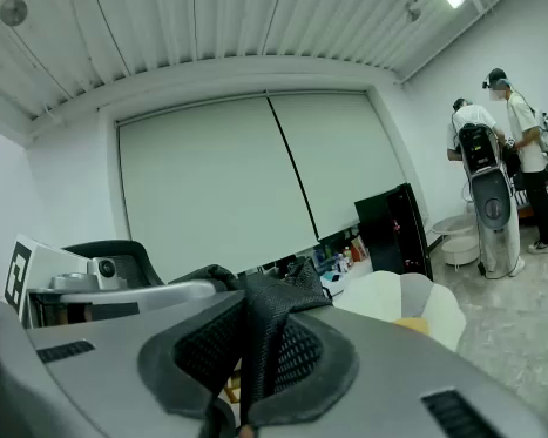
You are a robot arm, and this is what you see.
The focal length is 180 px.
Measure the straight-line distance from the spot at pixel (342, 132) to the seat seen at (408, 300).
a. 197cm b. 381cm c. 737cm
Answer: a
i need the depth for the seat seen at (408, 300)
a. 107cm b. 218cm
Answer: a
For my depth test, please say which of the spot at pixel (320, 251) and the spot at pixel (162, 275) is the farther object.
a. the spot at pixel (320, 251) b. the spot at pixel (162, 275)
Answer: a
What's the z-distance of the spot at pixel (342, 132) from the camera?
a. 437cm b. 209cm c. 100cm
Answer: b
Answer this for the image: the spot at pixel (271, 65) closer to the camera than the spot at pixel (133, 204)?
a. Yes b. No
Answer: b
How far from the spot at pixel (162, 275) is the spot at pixel (271, 65)?
a. 114cm b. 52cm c. 249cm d. 547cm
Answer: c
